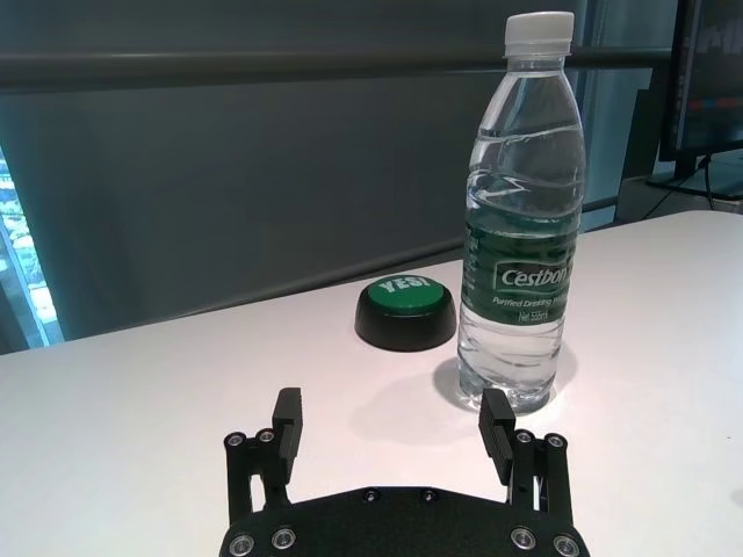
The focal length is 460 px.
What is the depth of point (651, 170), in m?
1.17
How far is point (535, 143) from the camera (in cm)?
22.2
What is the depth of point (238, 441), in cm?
14.3
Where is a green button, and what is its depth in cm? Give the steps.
Position in the image: (406, 295)
Opposite edges: (369, 294), (442, 294)
Size in the image = 442 − 369 = 73 px
Physical size ≈ 5.9 cm
Distance from the camera = focal length × physical size / size in the image = 460 × 5.9 / 73 = 37.2 cm
